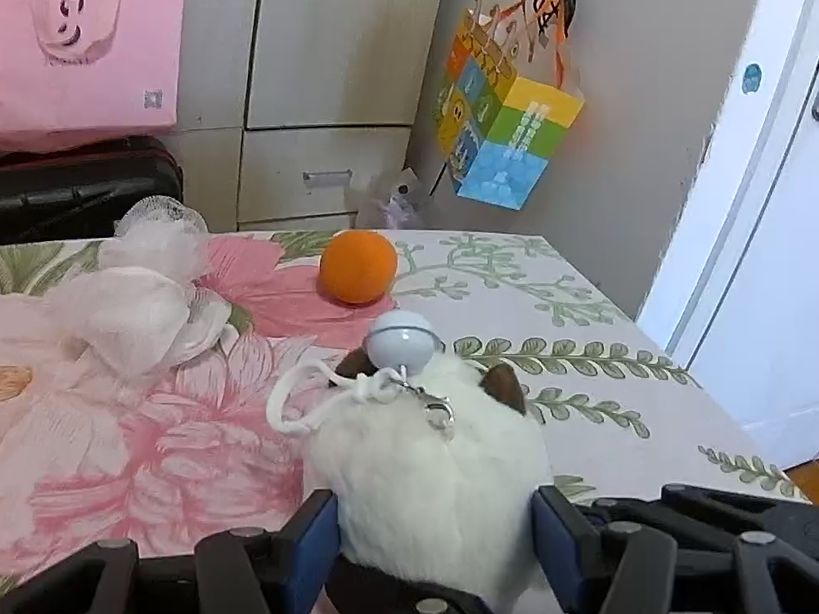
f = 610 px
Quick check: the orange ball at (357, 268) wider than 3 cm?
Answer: Yes.
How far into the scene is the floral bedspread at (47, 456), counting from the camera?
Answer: About 20.5 cm.
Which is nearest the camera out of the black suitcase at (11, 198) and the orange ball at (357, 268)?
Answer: The orange ball.
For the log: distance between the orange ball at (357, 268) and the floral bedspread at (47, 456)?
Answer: About 18.5 cm.
